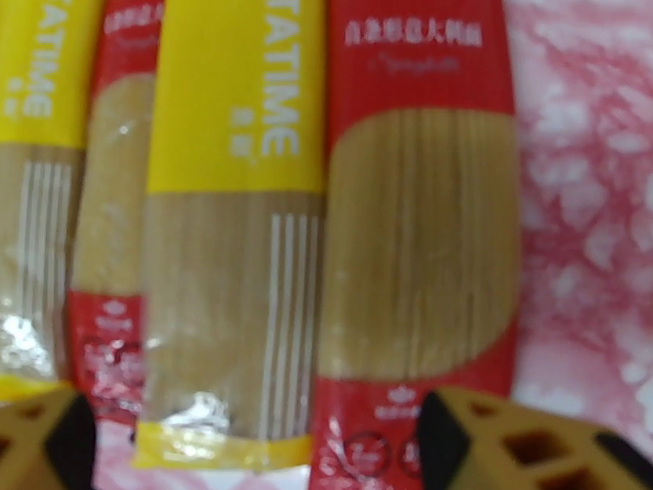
Q1. Does reaching the yellow box at x=233, y=181 mean moving the hand left or right?
A1. left

Q2. Quick one: depth of the yellow box at x=233, y=181 in cm? No need to be exact. Number only.
A2. 23

